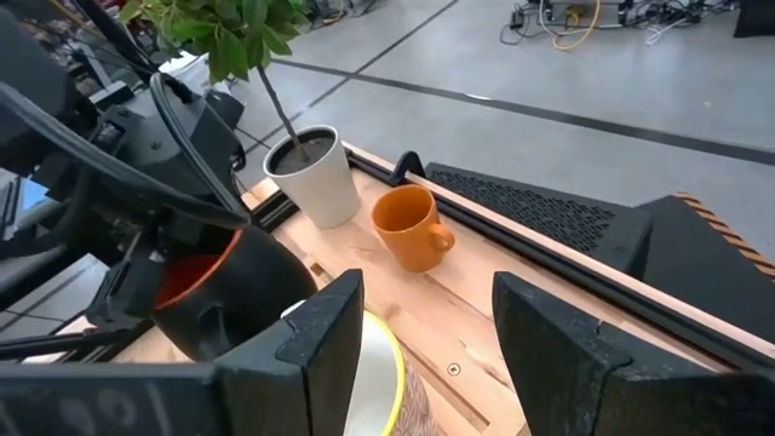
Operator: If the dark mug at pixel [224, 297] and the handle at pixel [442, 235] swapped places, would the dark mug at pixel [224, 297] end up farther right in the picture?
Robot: yes
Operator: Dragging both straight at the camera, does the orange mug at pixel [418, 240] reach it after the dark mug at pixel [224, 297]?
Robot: yes
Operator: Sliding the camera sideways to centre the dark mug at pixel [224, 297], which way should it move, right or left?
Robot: left
